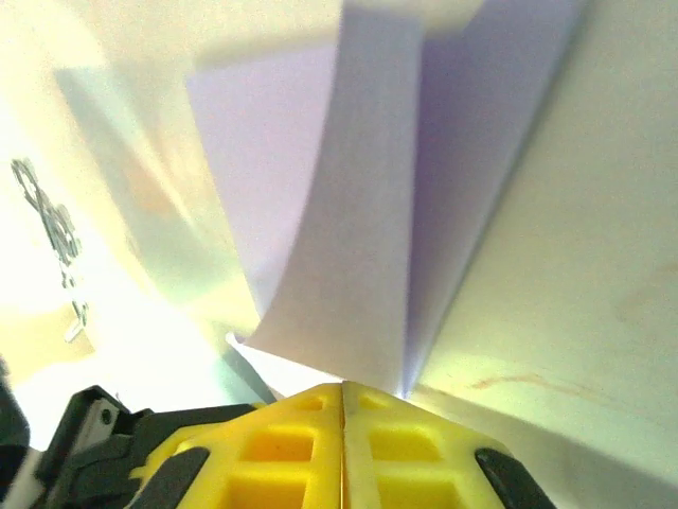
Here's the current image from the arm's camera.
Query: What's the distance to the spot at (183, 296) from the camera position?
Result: About 0.190 metres
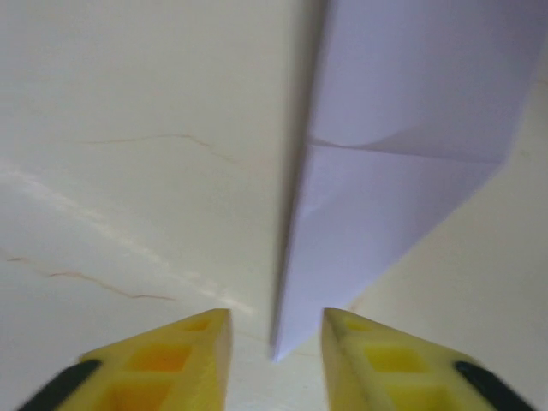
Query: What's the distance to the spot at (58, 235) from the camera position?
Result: About 0.124 metres
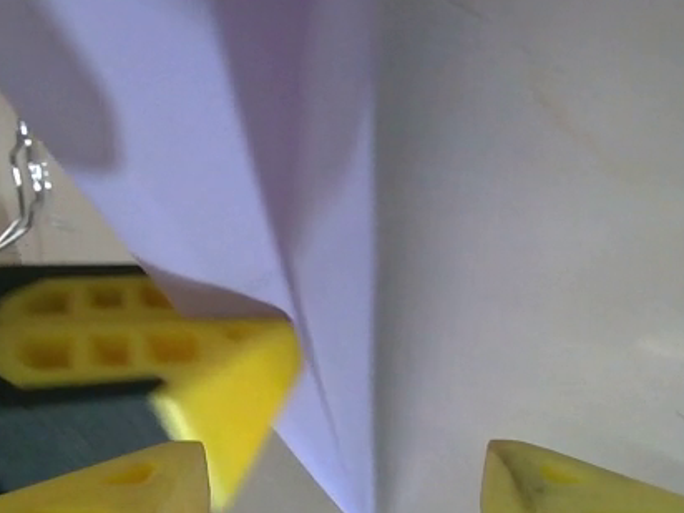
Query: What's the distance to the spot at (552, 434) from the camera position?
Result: About 0.131 metres
